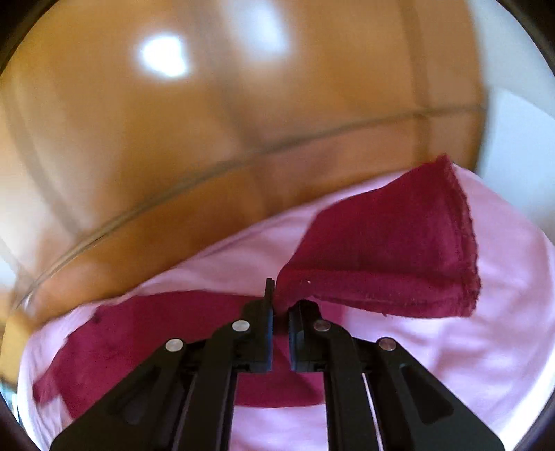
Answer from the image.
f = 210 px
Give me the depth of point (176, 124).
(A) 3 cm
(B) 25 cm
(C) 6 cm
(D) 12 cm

B

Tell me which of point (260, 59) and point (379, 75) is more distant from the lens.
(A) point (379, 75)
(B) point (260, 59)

A

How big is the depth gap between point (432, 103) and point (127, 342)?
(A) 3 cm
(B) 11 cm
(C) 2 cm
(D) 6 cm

B

